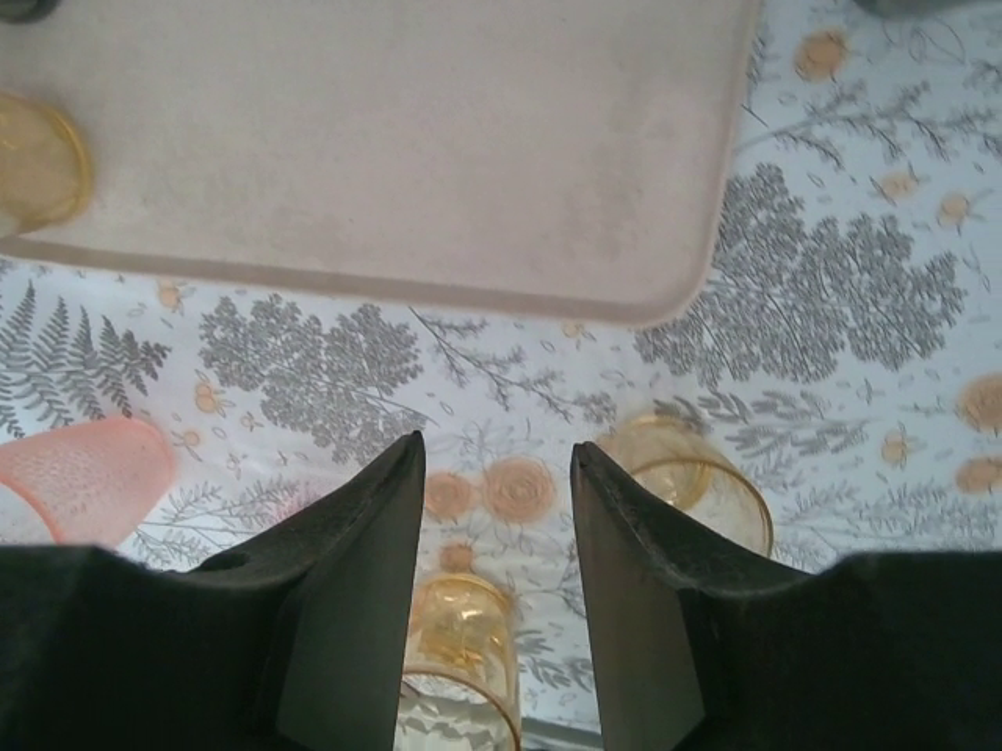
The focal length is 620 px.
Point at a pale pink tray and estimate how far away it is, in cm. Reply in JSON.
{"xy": [523, 155], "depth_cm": 28.6}
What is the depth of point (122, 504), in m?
0.30
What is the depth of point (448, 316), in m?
0.31
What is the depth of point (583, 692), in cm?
36.6
